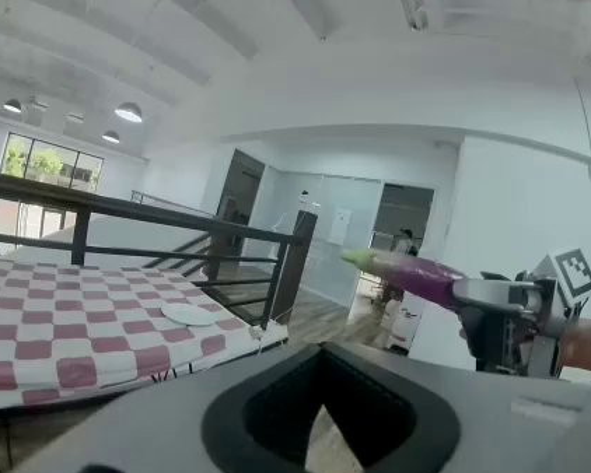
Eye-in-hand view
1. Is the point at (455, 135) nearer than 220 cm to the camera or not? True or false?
True.
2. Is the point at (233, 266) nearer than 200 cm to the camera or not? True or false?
False.
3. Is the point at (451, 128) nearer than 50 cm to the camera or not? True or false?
False.
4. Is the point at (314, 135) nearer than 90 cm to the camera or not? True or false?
False.
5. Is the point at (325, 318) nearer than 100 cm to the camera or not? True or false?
False.
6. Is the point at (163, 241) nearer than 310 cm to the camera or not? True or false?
True.
